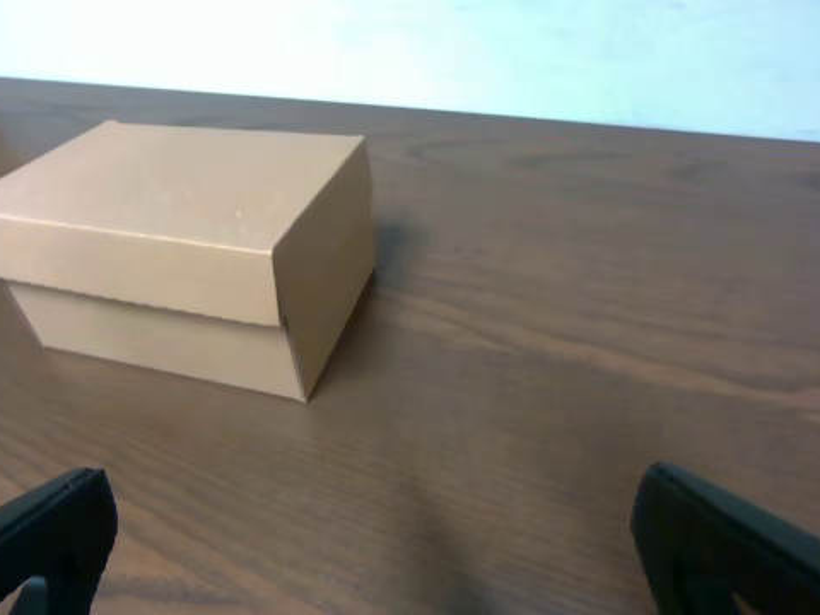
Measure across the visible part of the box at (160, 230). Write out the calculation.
True size ≈ 15.5 cm
Opposite edges: (152, 367), (167, 127)
Size in the image = √((167 − 152)² + (367 − 127)²) = 240 px
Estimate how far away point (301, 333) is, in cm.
28.7
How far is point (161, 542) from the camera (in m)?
0.254
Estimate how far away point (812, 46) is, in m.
0.465
